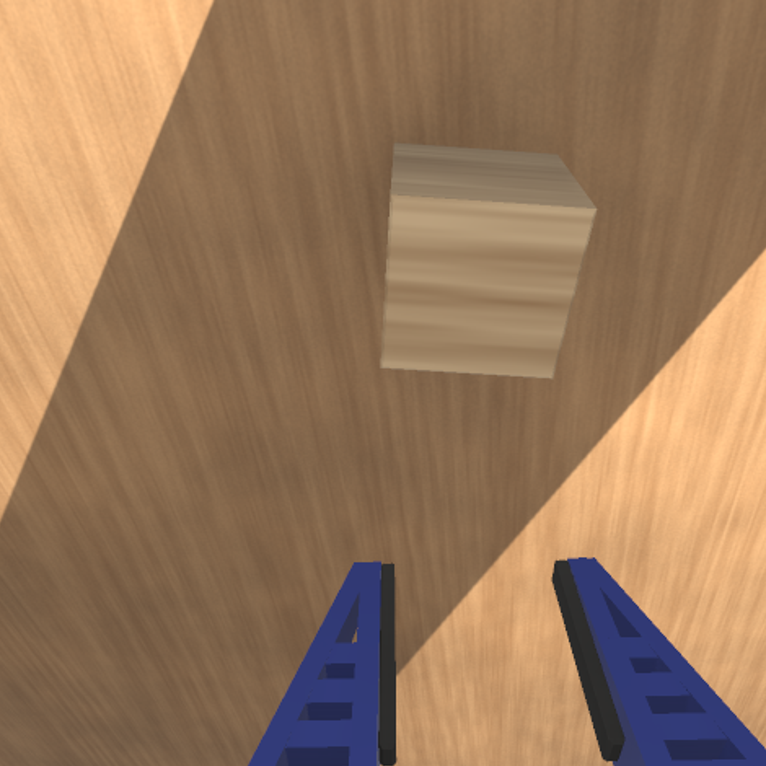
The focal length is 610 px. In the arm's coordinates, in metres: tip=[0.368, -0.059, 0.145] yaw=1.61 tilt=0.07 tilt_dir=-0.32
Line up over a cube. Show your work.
Cube: at (481, 259)
Where the gripper would land: (445, 303)
Offset right in the image: about 0.004 m
Offset up in the image: about 0.026 m
Image right, in the arm's axes = (cos(yaw), sin(yaw)) = (cos(1.61), sin(1.61)) = (-0.039, 0.999)
Image up, in the arm's axes = (-sin(yaw), cos(yaw)) = (-0.999, -0.039)
Move = offset right * image right + offset up * image up = 0.004 * (-0.039, 0.999) + 0.026 * (-0.999, -0.039) = (-0.026, 0.003) m
Target = tip + move = (0.368, -0.059) + (-0.026, 0.003) = (0.342, -0.056) m
Length of the move = sqrt((-0.026)^2 + 0.003^2) = 0.026 m
Lined up to begin with (within 0.02 m)? 0.026 >= 0.02, so no
